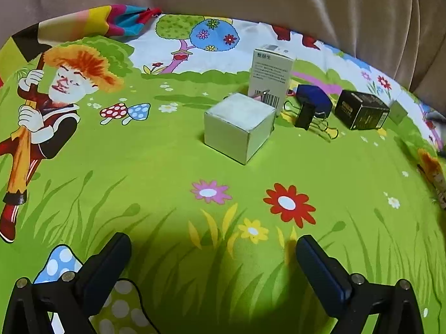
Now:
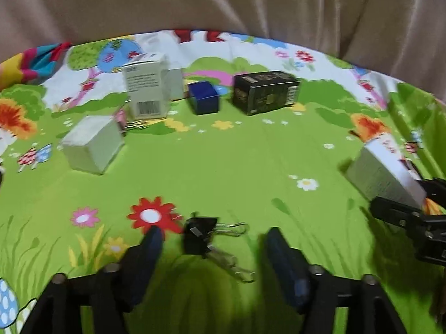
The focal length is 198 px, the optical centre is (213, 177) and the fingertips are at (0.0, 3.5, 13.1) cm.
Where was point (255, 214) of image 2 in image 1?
[363, 217]
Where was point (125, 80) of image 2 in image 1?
[256, 64]
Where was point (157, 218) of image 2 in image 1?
[293, 206]
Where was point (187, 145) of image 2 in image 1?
[309, 144]
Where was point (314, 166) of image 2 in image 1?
[397, 188]
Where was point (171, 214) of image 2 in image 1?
[305, 205]
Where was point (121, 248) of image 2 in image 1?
[259, 232]
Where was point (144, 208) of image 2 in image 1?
[280, 195]
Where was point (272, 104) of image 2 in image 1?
[367, 124]
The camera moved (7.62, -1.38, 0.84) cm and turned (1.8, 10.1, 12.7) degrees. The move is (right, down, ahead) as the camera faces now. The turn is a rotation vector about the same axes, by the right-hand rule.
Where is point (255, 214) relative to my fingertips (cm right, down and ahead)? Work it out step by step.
Same point in image 1: (363, 217)
Lens distortion: too large to triangulate
Depth ≈ 13.7 cm
Right of the camera ≈ 3.0 cm
Down from the camera ≈ 2.7 cm
From the fingertips = (right, down, depth) − fingertips = (3.0, 2.7, 13.7) − (0.0, 3.5, 13.1) = (3.0, -0.8, 0.6) cm
If I closed now, would that point be between the fingertips? maybe
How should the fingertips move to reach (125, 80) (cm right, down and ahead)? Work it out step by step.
Same point in image 1: (256, 64)
Lens distortion: too large to triangulate
Depth ≈ 17.3 cm
Right of the camera ≈ -9.1 cm
Down from the camera ≈ -10.0 cm
From the fingertips = (right, down, depth) − fingertips = (-9.1, -10.0, 17.3) − (0.0, 3.5, 13.1) = (-9.1, -13.5, 4.2) cm
If I closed now, would that point be between the fingertips? no
